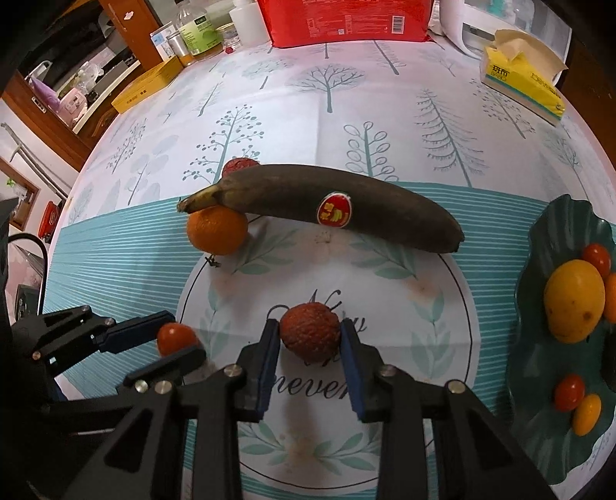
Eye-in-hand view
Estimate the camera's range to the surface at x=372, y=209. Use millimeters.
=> 118 mm
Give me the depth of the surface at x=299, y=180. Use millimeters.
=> 124 mm
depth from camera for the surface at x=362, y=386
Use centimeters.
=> 7.5 cm
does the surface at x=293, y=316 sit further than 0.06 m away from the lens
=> yes
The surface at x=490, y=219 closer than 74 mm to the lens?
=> no
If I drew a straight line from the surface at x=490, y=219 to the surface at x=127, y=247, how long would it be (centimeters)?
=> 31.6 cm
